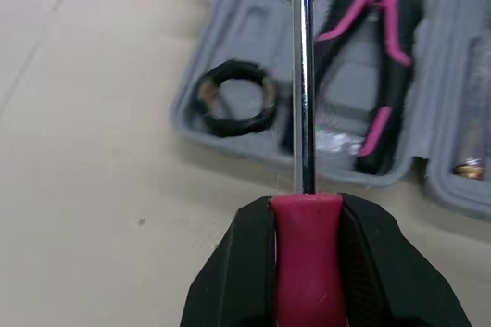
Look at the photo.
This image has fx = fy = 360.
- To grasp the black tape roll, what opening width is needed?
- About 4.6 cm, judging by the image.
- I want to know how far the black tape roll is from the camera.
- Roughly 20.1 cm.
